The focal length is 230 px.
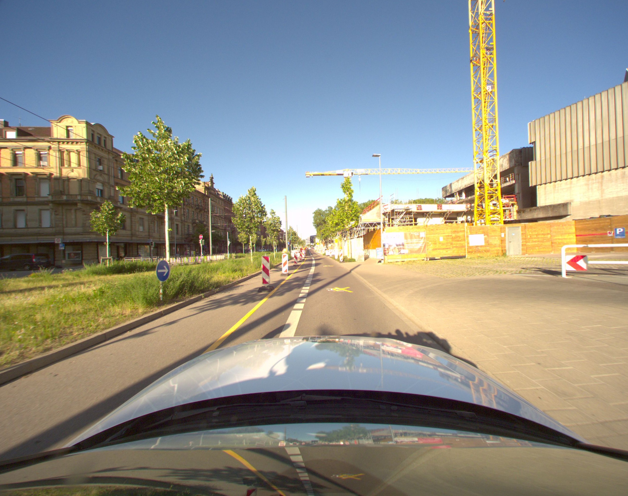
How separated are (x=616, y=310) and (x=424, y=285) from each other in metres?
4.19

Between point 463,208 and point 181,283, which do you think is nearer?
point 181,283

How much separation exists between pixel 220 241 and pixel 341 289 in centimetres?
5993

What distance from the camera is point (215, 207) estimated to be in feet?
244

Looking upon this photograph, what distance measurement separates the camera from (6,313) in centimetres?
511

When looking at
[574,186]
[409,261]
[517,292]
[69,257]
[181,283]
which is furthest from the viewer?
[69,257]

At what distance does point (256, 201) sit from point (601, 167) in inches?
1490

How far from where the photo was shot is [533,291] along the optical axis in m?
6.01

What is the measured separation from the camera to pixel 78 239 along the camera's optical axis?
30789 millimetres

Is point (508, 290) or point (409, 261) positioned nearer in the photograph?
point (508, 290)

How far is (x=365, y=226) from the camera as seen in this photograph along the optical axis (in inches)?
1100

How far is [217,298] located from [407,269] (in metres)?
10.2

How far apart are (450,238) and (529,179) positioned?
30976 mm

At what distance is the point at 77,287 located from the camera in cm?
1048

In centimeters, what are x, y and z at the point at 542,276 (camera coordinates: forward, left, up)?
(827, -787, -103)

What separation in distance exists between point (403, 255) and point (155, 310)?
16521 millimetres

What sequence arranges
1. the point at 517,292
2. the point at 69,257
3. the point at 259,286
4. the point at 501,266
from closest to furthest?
the point at 517,292 → the point at 259,286 → the point at 501,266 → the point at 69,257

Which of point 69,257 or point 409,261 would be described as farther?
point 69,257

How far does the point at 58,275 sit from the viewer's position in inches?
627

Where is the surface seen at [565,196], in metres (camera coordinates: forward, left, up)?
(29.37, -30.85, 6.24)

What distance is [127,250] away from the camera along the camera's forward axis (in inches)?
1495

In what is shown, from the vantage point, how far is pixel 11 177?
30.0 metres

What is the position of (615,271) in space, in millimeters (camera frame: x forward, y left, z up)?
(8743, -11050, -898)
